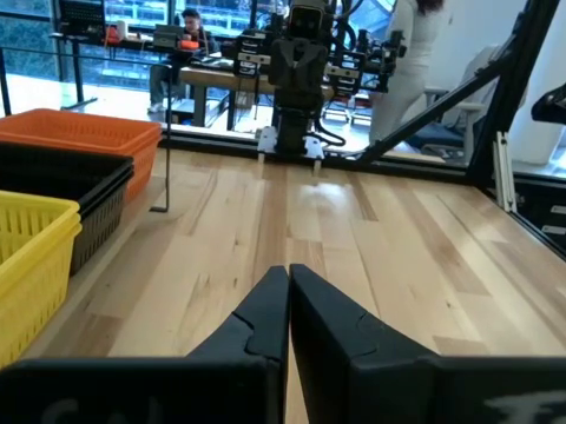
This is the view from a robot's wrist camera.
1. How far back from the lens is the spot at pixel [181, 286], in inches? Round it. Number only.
14
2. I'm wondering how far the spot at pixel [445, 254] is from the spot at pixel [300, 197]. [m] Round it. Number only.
0.22
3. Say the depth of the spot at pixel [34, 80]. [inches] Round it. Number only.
163
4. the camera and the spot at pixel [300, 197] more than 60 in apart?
no
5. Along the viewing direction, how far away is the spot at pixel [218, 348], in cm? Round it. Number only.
6
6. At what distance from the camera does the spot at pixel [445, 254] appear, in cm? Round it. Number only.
50
